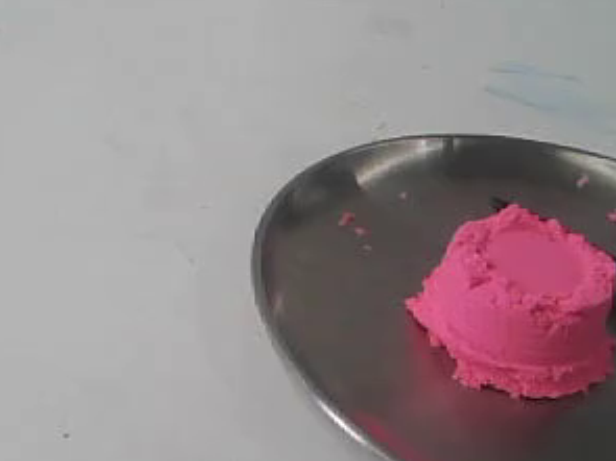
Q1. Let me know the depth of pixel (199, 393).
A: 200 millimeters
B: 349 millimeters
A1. B

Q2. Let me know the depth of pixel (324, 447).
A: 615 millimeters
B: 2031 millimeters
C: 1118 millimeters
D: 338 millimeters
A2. D

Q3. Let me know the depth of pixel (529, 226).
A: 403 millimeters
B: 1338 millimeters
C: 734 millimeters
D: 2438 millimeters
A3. A

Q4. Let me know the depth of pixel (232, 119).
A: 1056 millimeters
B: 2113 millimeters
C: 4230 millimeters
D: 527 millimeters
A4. D

